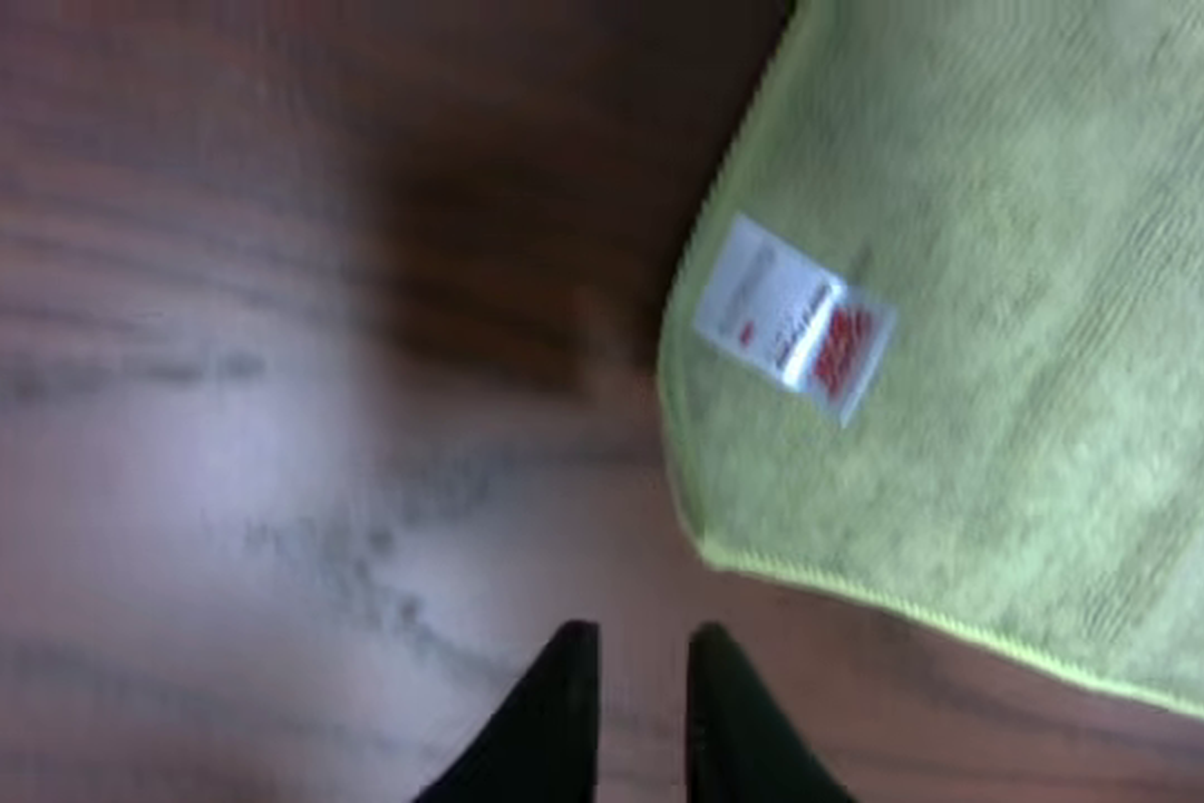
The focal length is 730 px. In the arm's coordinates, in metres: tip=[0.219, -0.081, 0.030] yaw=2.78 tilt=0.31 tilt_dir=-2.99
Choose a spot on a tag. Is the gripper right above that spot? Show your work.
Tag: at (797, 317)
Going straight down, the gripper lands at: (569, 515)
Gap right in the image ≈ 0.043 m
Gap up in the image ≈ 0.036 m
Image right, in the arm's axes = (cos(yaw), sin(yaw)) = (cos(2.78), sin(2.78)) = (-0.935, 0.354)
Image up, in the arm's axes = (-sin(yaw), cos(yaw)) = (-0.354, -0.935)
Move = gap right * image right + gap up * image up = 0.043 * (-0.935, 0.354) + 0.036 * (-0.354, -0.935) = (-0.053, -0.018) m
New position = tip + move = (0.219, -0.081) + (-0.053, -0.018) = (0.166, -0.099) m
Length of the move = sqrt((-0.053)^2 + (-0.018)^2) = 0.056 m
Lined up (within 0.02 m)? 0.056 >= 0.02, so no
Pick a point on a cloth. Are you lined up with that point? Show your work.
Cloth: at (1080, 335)
Going straight down, the gripper lands at: (569, 515)
Gap right in the image ≈ 0.109 m
Gap up in the image ≈ 0.029 m
Image right, in the arm's axes = (cos(yaw), sin(yaw)) = (cos(2.78), sin(2.78)) = (-0.935, 0.354)
Image up, in the arm's axes = (-sin(yaw), cos(yaw)) = (-0.354, -0.935)
Move = gap right * image right + gap up * image up = 0.109 * (-0.935, 0.354) + 0.029 * (-0.354, -0.935) = (-0.112, 0.011) m
New position = tip + move = (0.219, -0.081) + (-0.112, 0.011) = (0.107, -0.070) m
Length of the move = sqrt((-0.112)^2 + 0.011^2) = 0.113 m
Lined up (within 0.02 m)? 0.113 >= 0.02, so no
